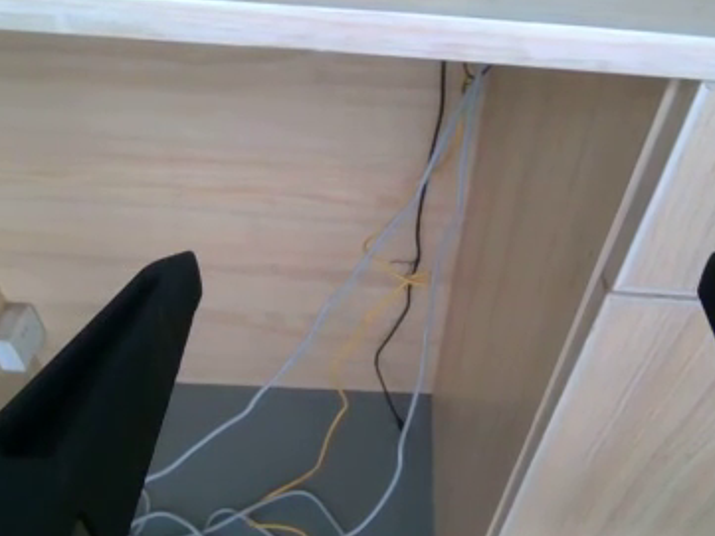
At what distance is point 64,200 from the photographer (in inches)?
39.19

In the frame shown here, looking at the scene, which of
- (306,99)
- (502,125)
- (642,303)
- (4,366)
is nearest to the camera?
(642,303)

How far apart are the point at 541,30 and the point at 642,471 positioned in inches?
15.03

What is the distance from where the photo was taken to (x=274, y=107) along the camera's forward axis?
865 millimetres

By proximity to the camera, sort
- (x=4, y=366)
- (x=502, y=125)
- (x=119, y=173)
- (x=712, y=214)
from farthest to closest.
(x=4, y=366)
(x=119, y=173)
(x=502, y=125)
(x=712, y=214)

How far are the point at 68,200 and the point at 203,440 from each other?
46.2 cm

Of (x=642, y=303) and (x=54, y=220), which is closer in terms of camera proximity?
(x=642, y=303)

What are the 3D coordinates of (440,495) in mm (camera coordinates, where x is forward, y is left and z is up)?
(1026, -133, -360)

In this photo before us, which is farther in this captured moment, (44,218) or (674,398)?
(44,218)

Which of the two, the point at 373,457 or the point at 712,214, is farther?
the point at 373,457

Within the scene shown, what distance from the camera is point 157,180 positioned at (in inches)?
37.74

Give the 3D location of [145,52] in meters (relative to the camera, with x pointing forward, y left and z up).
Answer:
(0.834, 0.247, 0.252)

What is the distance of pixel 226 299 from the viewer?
3.643ft

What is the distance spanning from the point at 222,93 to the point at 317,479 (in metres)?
0.642

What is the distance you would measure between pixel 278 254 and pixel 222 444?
0.375m

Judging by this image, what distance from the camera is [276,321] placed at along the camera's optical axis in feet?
3.730

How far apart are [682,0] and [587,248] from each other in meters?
0.156

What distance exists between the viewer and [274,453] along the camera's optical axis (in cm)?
116.1

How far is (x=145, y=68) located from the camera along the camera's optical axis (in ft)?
2.773

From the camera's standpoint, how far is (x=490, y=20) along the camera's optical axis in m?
0.270

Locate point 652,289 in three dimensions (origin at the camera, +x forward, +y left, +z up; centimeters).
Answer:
(36.8, -16.8, -1.3)

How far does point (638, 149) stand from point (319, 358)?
915 millimetres

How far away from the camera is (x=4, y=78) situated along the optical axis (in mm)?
869
